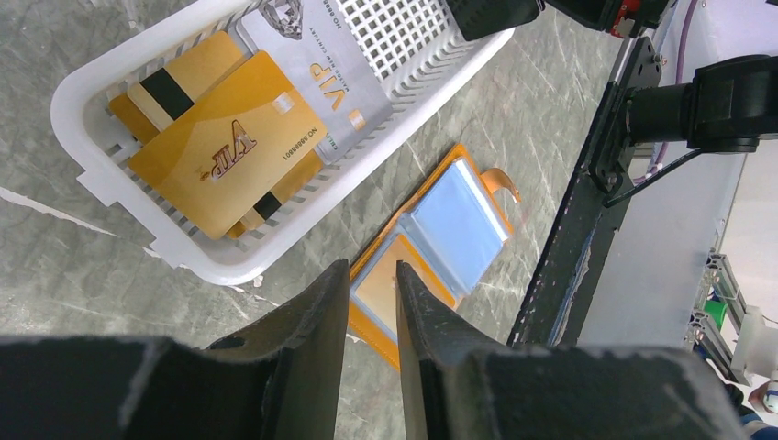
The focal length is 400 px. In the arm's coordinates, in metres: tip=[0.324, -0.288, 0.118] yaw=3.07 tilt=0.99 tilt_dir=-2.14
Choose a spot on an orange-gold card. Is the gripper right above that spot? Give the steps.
Orange-gold card: pixel (230, 147)
Where the gripper would land: (274, 241)
Offset right in the picture ~ -0.030 m
Offset up in the picture ~ 0.051 m
Picture right, in the arm's axes = (cos(yaw), sin(yaw)) = (cos(3.07), sin(3.07)) = (-0.997, 0.072)
Picture up, in the arm's axes = (-sin(yaw), cos(yaw)) = (-0.072, -0.997)
Move = offset right * picture right + offset up * picture up = -0.030 * (-0.997, 0.072) + 0.051 * (-0.072, -0.997) = (0.026, -0.053) m
New position = tip + move = (0.324, -0.288) + (0.026, -0.053) = (0.350, -0.341) m
Length of the move = sqrt(0.026**2 + (-0.053)**2) = 0.059 m
Lined up (within 0.02 m)? 0.059 >= 0.02, so no
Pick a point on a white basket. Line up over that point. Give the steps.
White basket: pixel (425, 61)
Where the gripper would land: (274, 241)
Offset right in the picture ~ 0.106 m
Offset up in the picture ~ 0.123 m
Picture right, in the arm's axes = (cos(yaw), sin(yaw)) = (cos(3.07), sin(3.07)) = (-0.997, 0.072)
Picture up, in the arm's axes = (-sin(yaw), cos(yaw)) = (-0.072, -0.997)
Move = offset right * picture right + offset up * picture up = 0.106 * (-0.997, 0.072) + 0.123 * (-0.072, -0.997) = (-0.115, -0.115) m
New position = tip + move = (0.324, -0.288) + (-0.115, -0.115) = (0.209, -0.403) m
Length of the move = sqrt((-0.115)**2 + (-0.115)**2) = 0.163 m
Lined up already (within 0.02 m)? 0.163 >= 0.02, so no
